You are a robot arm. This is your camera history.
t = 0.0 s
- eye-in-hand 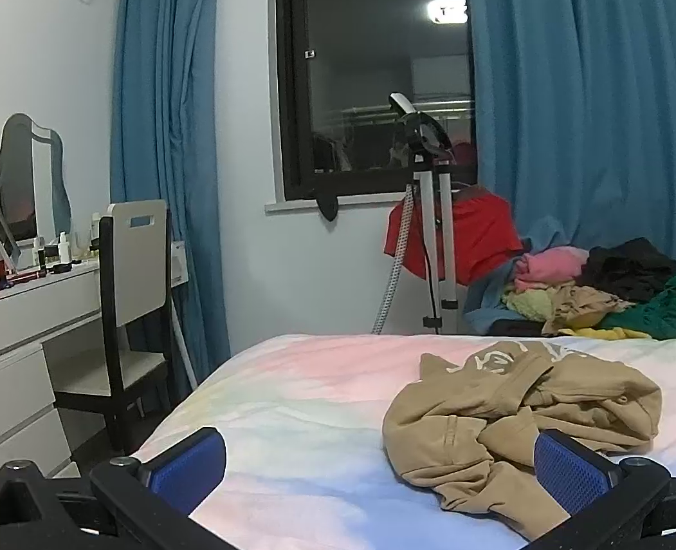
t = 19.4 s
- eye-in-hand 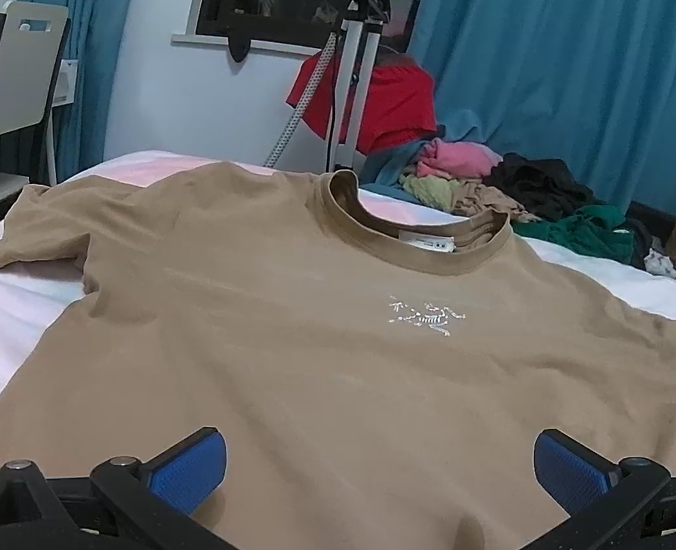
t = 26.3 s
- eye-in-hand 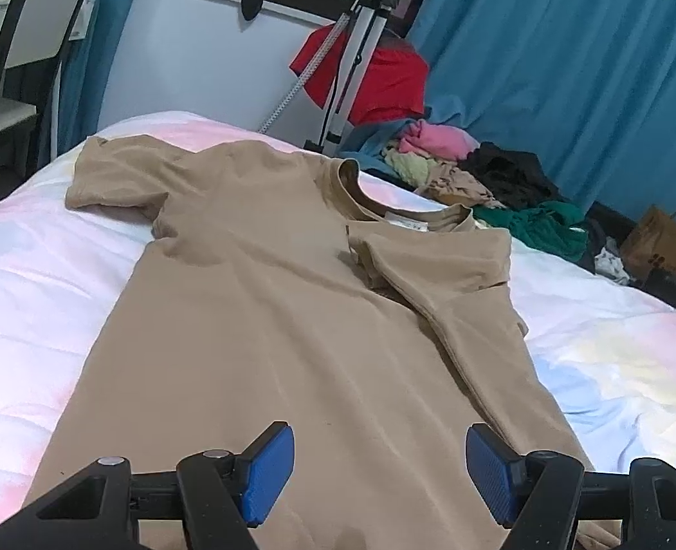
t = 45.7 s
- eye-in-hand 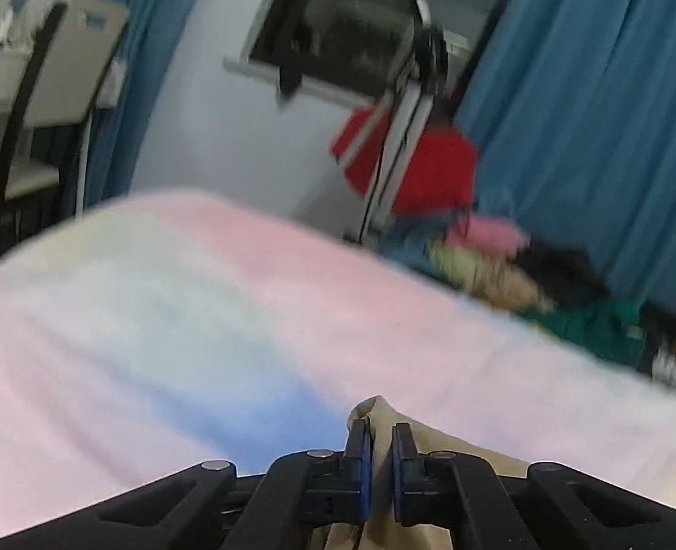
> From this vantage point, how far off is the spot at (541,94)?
1.38 m.
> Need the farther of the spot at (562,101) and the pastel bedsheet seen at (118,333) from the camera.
The spot at (562,101).
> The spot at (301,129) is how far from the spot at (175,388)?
1.54 m.
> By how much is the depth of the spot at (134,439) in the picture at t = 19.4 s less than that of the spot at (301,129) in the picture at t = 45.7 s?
1.45 m.
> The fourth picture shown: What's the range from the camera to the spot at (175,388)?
0.21 m.
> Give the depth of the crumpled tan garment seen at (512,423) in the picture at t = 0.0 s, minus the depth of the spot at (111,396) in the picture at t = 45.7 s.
0.21 m.
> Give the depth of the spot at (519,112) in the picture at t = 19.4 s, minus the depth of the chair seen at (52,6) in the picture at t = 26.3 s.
0.54 m.
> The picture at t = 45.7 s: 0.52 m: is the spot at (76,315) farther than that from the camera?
No.
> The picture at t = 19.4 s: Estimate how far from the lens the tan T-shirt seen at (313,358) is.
0.28 m.
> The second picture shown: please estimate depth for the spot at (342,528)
0.18 m.
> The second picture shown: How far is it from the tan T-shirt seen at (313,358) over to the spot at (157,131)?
1.67 m.
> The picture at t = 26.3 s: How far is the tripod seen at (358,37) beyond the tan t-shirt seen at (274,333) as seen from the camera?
0.74 m.
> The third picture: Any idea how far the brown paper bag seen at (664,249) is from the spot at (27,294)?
1.99 m.
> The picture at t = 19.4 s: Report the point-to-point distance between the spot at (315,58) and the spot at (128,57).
0.85 m.
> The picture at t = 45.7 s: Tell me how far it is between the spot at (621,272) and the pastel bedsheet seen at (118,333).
1.74 m.
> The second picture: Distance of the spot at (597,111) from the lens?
1.51 m.
